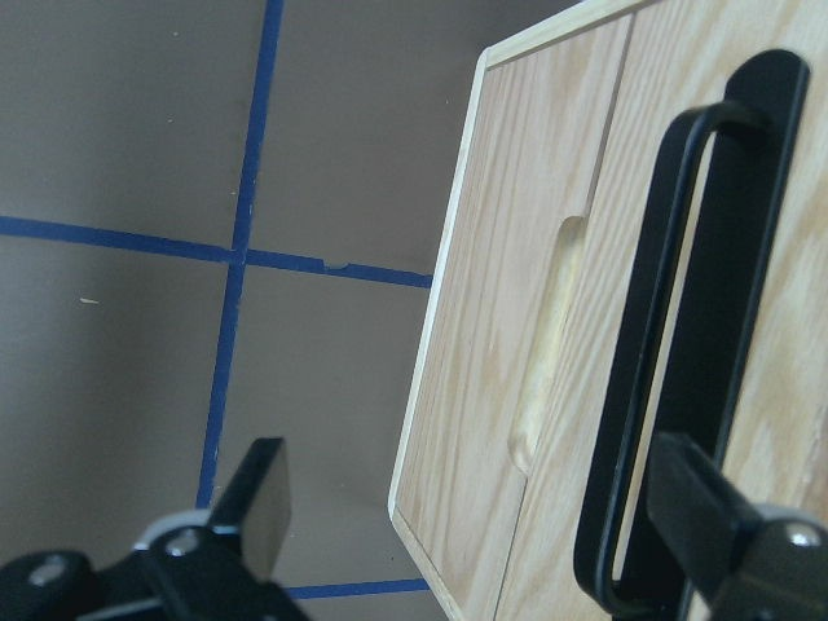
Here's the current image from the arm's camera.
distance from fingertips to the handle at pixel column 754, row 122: 13.3cm.
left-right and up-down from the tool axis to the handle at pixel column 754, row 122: Right 8.8cm and up 8.8cm.
